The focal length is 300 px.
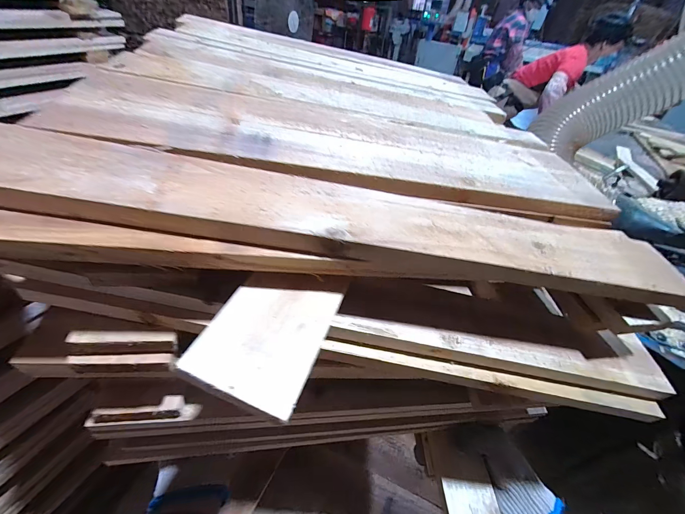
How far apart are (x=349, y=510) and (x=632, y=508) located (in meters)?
0.58

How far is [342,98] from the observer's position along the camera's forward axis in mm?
354

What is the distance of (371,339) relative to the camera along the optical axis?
220mm

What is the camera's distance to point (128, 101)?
23.5cm

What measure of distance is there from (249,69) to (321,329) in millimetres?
326

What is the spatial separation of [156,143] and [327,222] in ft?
0.43

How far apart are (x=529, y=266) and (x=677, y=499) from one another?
0.69 m

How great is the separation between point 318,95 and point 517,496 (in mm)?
496

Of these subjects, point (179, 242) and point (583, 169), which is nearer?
point (179, 242)

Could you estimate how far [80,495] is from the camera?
0.47 m

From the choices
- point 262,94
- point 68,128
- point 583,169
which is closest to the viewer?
point 68,128

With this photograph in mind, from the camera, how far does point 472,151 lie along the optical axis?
322 mm

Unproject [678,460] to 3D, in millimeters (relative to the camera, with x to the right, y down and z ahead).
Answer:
(591, 357, 532)

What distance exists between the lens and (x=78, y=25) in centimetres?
79.6

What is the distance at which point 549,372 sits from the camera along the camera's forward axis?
0.23 meters

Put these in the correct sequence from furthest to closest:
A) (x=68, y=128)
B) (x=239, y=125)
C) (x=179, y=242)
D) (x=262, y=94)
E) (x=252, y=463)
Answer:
(x=252, y=463) → (x=262, y=94) → (x=239, y=125) → (x=68, y=128) → (x=179, y=242)

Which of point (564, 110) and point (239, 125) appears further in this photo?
point (564, 110)

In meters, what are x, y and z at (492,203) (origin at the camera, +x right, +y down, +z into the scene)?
(0.136, -0.048, 0.274)

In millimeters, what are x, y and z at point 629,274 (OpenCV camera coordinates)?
(207, 12, 218)

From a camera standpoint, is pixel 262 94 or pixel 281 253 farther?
pixel 262 94

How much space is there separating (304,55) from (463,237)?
1.310 ft

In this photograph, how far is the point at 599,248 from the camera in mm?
233

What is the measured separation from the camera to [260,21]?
213.2 cm
